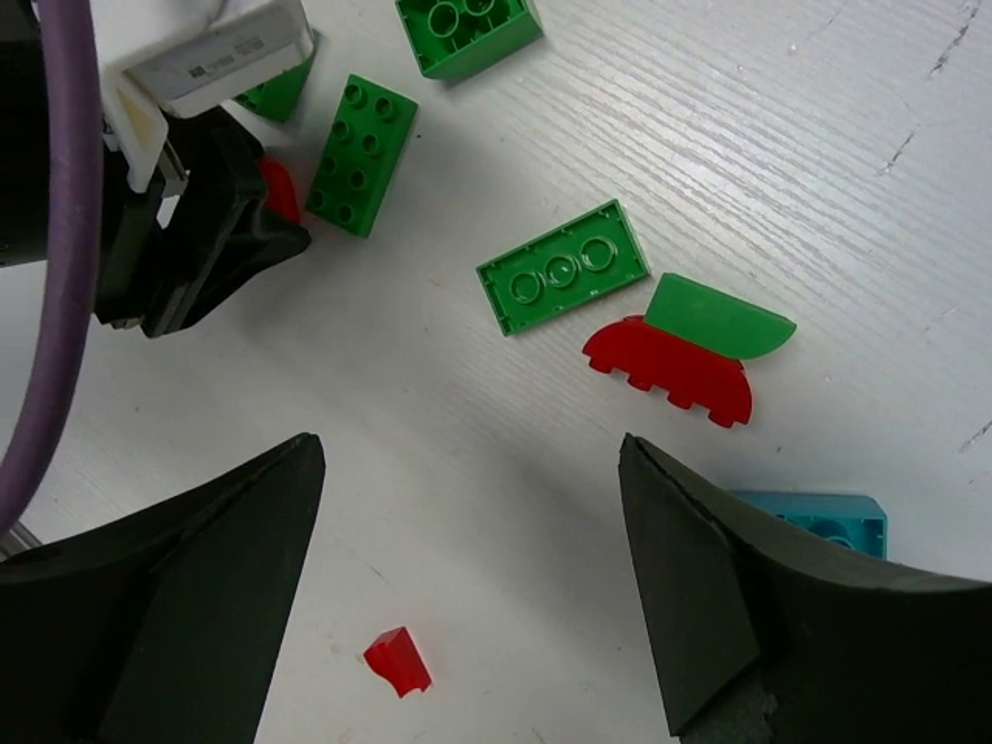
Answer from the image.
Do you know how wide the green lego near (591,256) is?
approx. 3.2 centimetres
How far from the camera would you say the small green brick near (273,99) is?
approx. 27.0 centimetres
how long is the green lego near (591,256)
approx. 6.4 centimetres
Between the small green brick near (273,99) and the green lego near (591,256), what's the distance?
approx. 16.0 centimetres
